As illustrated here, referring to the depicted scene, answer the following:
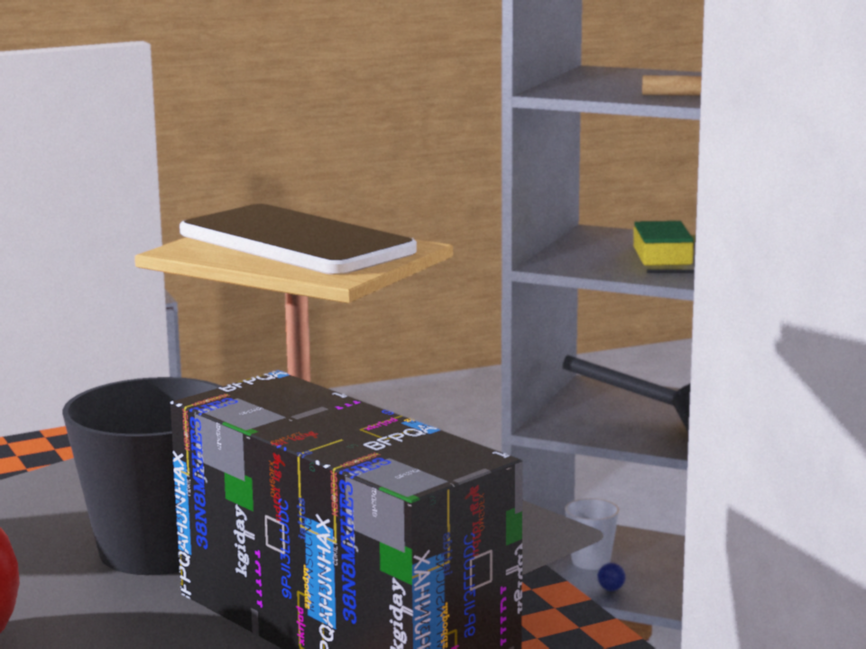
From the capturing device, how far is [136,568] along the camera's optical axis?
89.9cm

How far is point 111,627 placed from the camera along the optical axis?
0.845 metres

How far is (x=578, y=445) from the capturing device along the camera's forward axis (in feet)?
7.708

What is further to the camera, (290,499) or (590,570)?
(590,570)

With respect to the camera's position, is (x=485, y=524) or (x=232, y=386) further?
(x=232, y=386)

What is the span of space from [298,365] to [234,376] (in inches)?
114.68

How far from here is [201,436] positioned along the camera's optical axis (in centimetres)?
83.3

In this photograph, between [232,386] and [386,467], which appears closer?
[386,467]

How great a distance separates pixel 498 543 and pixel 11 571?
0.225 meters

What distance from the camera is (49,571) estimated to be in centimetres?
90.7

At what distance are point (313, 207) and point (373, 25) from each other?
0.422 m

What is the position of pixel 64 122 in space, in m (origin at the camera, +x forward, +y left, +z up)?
(1.422, 0.300, 0.165)

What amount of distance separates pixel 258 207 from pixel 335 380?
294.2 centimetres

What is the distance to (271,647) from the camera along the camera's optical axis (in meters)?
0.824

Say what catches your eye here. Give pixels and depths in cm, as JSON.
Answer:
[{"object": "phone", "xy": [299, 238], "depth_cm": 101.0}, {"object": "cup", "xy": [130, 469], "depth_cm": 87.2}]

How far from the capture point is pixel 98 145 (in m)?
1.440

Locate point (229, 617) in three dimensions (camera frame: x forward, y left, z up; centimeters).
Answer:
(84.9, 9.9, -14.2)

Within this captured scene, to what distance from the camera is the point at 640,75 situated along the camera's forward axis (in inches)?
94.34
